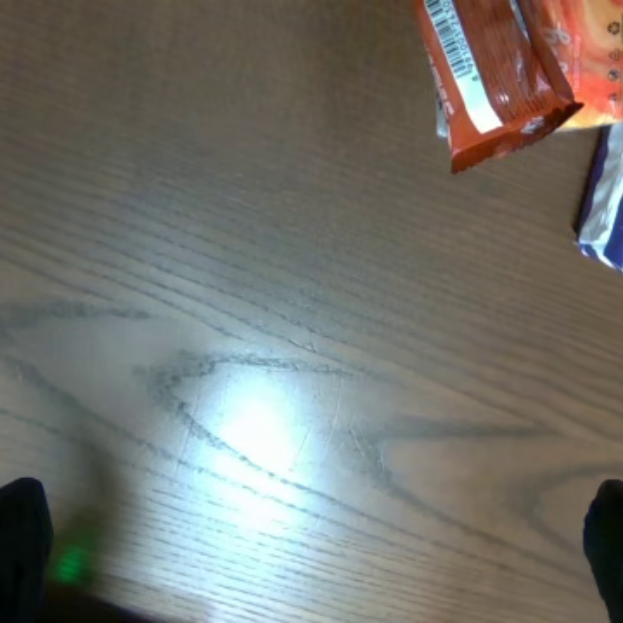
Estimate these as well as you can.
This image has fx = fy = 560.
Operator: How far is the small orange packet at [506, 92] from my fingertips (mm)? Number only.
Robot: 171
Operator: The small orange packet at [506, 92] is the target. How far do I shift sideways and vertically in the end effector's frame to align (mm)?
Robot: right: 69, up: 55
